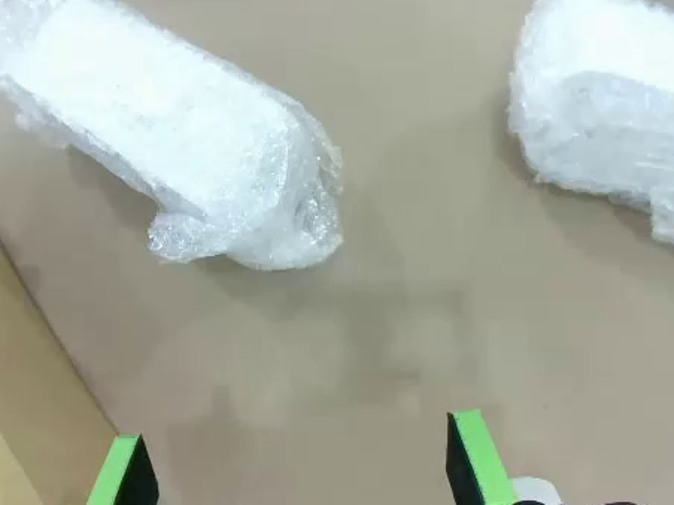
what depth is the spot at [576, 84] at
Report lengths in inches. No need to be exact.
7 inches
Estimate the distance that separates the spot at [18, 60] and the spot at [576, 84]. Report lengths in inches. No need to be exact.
9 inches
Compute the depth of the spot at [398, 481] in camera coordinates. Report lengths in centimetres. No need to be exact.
23 centimetres
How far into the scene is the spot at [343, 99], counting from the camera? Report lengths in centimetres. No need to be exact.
26 centimetres
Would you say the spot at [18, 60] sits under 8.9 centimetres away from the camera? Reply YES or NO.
NO
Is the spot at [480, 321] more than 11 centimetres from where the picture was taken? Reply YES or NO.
YES
